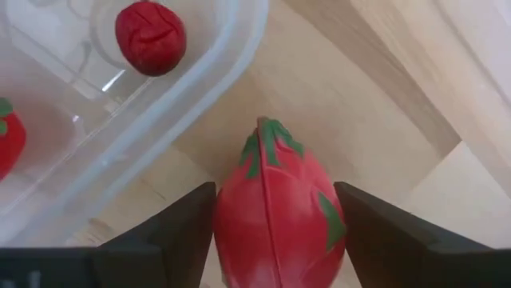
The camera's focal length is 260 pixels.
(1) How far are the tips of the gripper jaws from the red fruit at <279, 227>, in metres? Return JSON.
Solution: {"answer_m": 0.036}
